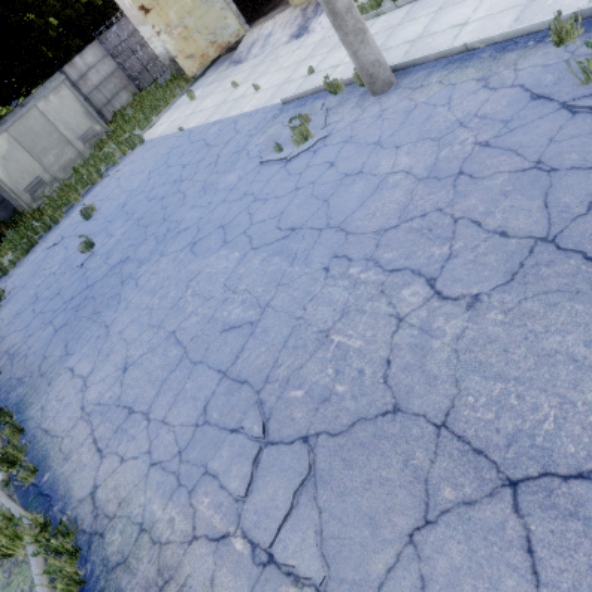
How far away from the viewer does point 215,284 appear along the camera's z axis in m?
7.14

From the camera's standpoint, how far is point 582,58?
5.87 m

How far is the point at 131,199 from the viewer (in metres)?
12.6

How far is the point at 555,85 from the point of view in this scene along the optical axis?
5.74 meters

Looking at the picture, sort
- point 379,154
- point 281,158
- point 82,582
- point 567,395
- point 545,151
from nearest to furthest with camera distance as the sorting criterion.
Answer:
point 567,395
point 82,582
point 545,151
point 379,154
point 281,158

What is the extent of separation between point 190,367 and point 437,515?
348cm

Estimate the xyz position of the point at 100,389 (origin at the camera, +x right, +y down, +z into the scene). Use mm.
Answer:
(-2902, 1354, 6968)

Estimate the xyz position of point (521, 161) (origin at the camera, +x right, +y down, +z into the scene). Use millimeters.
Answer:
(2385, -1478, 5309)

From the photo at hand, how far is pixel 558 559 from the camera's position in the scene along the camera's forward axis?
123 inches

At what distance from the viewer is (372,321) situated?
5.00 m

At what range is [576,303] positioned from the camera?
400 centimetres

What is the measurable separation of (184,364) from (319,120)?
535 centimetres

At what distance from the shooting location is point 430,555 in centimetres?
346

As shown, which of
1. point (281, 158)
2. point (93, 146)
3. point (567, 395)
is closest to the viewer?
point (567, 395)

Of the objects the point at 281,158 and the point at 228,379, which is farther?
the point at 281,158

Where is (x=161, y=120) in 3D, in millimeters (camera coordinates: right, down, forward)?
(-5287, -6929, 17498)

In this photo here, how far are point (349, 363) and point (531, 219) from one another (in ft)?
7.15

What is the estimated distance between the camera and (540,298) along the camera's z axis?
419cm

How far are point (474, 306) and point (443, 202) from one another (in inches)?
62.7

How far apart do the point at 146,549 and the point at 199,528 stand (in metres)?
0.62

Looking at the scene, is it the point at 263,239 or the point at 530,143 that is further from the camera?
the point at 263,239

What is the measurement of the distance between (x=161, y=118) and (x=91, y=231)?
7.29m

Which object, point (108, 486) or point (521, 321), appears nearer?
point (521, 321)
